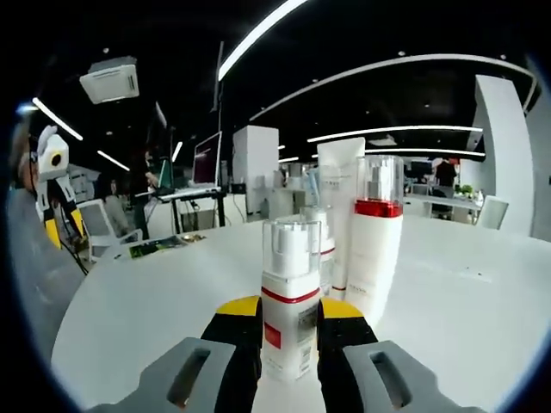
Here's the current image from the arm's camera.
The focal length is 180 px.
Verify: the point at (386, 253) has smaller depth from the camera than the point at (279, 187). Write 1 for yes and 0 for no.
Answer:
1
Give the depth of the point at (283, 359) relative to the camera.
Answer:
~0.09 metres
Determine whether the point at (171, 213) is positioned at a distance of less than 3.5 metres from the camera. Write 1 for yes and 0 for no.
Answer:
1
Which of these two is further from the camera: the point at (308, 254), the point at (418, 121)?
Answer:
the point at (418, 121)
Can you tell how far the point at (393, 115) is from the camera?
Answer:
~3.23 metres
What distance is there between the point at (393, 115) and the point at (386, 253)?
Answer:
~4.57 metres
